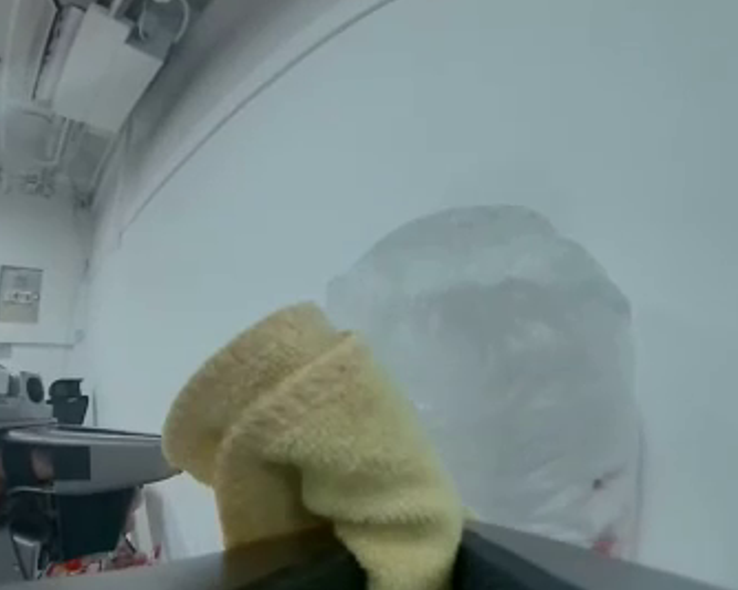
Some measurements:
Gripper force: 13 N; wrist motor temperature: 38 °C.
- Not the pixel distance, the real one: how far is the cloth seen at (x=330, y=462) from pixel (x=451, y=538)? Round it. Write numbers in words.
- four centimetres
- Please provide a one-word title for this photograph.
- Wiping
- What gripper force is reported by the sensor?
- The reported gripper force is 13 N.
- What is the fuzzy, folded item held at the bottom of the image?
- A yellow cloth
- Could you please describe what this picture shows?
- A gripper holds a folded yellow cloth in front of a pale, smooth surface bearing a large translucent whitish patch, with a room containing assorted equipment visible at the left.
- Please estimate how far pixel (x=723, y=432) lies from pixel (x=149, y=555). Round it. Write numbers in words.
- one hundred seventy centimetres
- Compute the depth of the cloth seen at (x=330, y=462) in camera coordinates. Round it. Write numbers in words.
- eight centimetres
